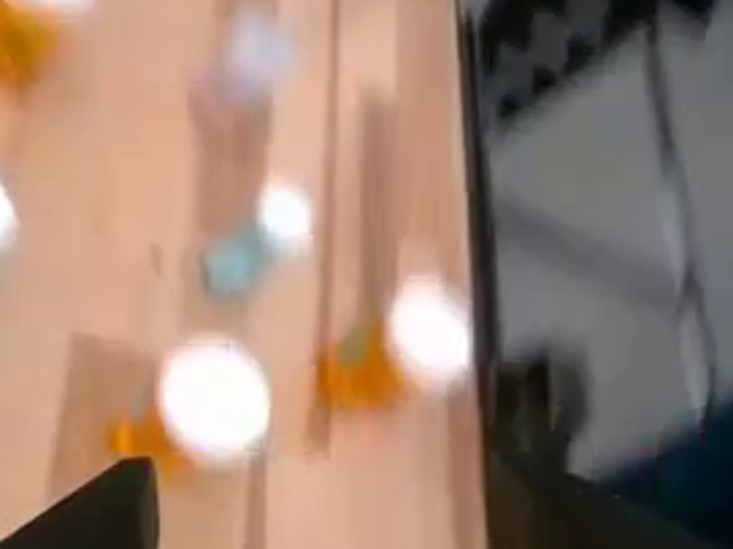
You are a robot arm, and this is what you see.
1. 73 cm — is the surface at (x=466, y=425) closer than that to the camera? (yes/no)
yes
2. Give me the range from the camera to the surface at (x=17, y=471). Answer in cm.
32.5 cm
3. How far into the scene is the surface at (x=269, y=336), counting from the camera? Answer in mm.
428 mm
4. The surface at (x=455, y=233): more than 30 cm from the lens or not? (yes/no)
yes
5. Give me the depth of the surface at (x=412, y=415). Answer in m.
0.464 m
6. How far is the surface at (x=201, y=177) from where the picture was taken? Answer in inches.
17.5 in
